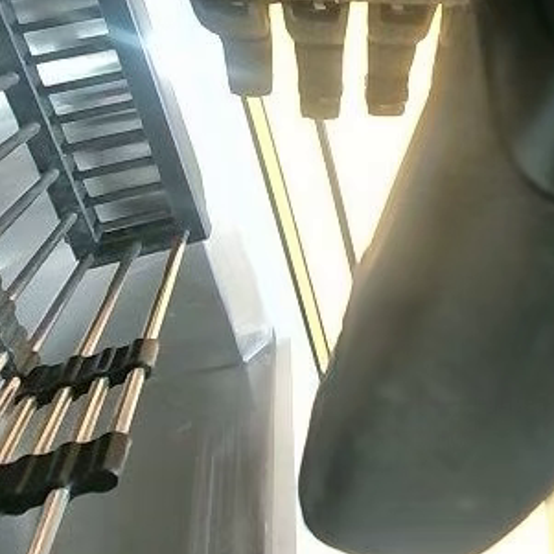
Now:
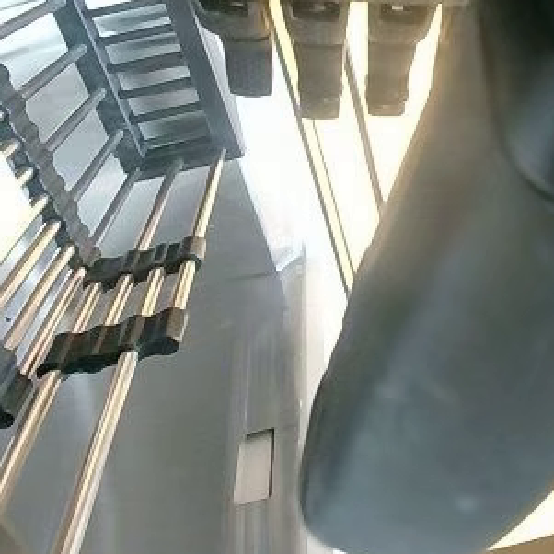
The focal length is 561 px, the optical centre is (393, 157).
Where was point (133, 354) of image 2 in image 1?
[63, 493]
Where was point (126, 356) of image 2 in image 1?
[54, 495]
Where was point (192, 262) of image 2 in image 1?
[141, 370]
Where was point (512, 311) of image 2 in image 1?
on the gripper
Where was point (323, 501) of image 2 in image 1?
on the gripper
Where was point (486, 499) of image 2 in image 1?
on the gripper
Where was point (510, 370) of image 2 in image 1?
on the gripper
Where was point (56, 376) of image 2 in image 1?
out of view
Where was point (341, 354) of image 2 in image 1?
on the gripper
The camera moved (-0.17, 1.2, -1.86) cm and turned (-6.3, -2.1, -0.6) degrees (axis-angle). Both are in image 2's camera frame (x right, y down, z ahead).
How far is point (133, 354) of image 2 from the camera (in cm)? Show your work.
In image 1: (63, 493)
Lens distortion: small
Without the rotation = (63, 493) rotated by (6.3, 2.1, 0.6) degrees = (104, 405)
Disparity in y = 405 − 354 = 51 px
Pixels from centre = 405 − 157 = 248 px
Depth = (focal length × move down − pixels from centre × move ahead) / disparity = (561 × 1.2 − 248 × (-1.86)) / 51 = (673.2 − (-461.28)) / 51 = 1134.48 / 51 = 22.2 cm
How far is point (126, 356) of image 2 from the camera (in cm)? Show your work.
In image 1: (54, 495)
Lens distortion: small
Without the rotation = (54, 495) rotated by (6.3, 2.1, 0.6) degrees = (96, 407)
Disparity in y = 407 − 356 = 51 px
Pixels from centre = 407 − 157 = 250 px
Depth = (focal length × move down − pixels from centre × move ahead) / disparity = (561 × 1.2 − 250 × (-1.86)) / 51 = (673.2 − (-465)) / 51 = 1138.2 / 51 = 22.3 cm
